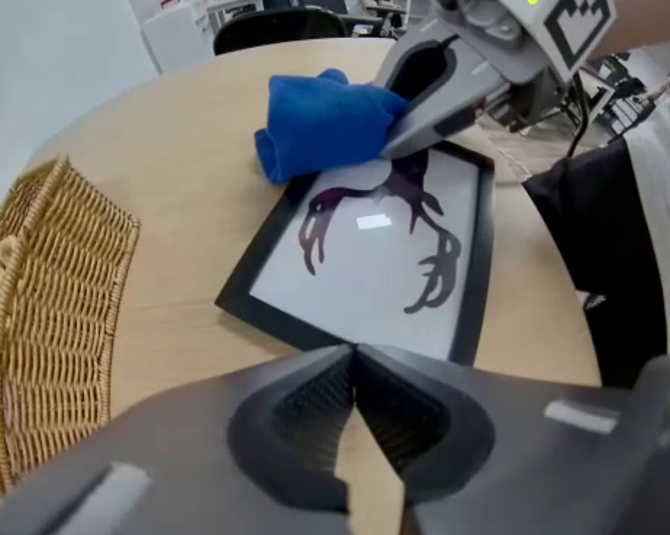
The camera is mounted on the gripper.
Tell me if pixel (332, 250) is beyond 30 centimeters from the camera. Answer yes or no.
No
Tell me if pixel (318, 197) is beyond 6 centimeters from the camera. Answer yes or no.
Yes
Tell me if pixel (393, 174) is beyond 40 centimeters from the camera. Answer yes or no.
No
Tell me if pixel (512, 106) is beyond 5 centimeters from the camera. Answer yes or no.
Yes
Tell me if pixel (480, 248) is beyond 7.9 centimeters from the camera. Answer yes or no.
Yes
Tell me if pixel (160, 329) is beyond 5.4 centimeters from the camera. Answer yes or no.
Yes
